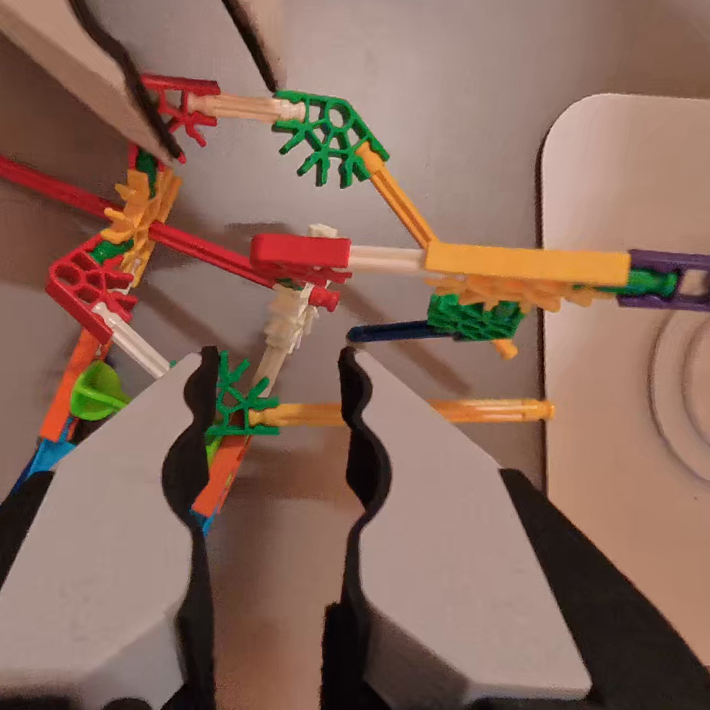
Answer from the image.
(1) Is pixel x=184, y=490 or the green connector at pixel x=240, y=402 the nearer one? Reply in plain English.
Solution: Comparing how far pixel x=184, y=490 and the green connector at pixel x=240, y=402 are from the camera, the nearer is pixel x=184, y=490.
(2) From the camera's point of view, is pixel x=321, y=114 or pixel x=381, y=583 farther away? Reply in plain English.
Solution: In terms of distance to the camera, between pixel x=381, y=583 and pixel x=321, y=114 the larger belongs to pixel x=321, y=114.
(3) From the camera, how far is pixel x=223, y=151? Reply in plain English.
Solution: Pixel x=223, y=151 sits 8.1 inches from the camera.
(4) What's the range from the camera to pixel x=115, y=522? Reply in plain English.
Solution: The camera sees pixel x=115, y=522 at a depth of 3.0 inches.
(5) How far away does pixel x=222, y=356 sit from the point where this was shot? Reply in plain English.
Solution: Pixel x=222, y=356 has a depth from the camera of 6.6 inches.
